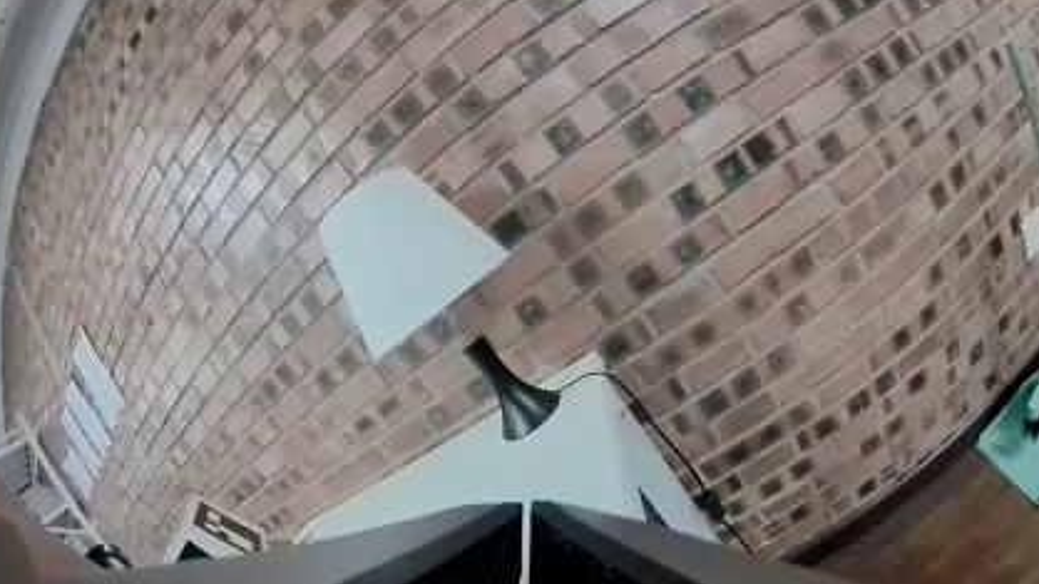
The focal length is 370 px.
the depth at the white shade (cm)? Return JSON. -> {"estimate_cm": 39.0}
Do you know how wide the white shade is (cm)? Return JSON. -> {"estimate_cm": 16.5}
